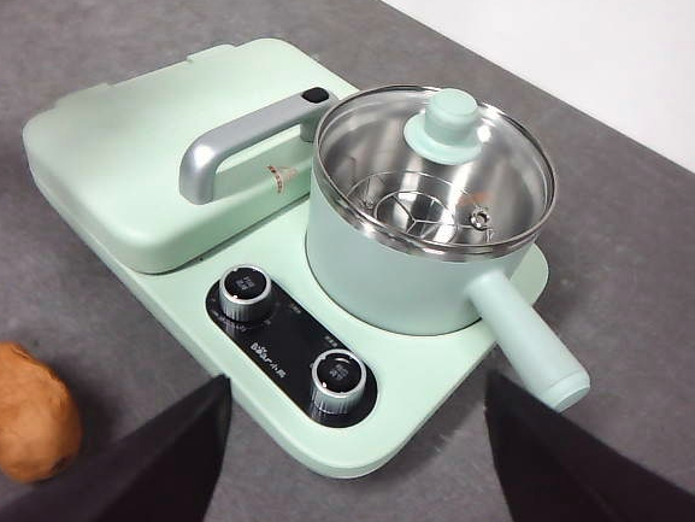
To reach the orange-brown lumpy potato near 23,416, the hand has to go left.
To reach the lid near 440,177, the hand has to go right.
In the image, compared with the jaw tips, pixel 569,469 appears lower.
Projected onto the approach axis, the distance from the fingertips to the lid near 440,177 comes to 27.3 centimetres.
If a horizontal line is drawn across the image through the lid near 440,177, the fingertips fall below it.
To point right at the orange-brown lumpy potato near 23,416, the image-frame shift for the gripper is down.
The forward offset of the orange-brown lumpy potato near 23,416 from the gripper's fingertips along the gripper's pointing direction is 14.9 centimetres.
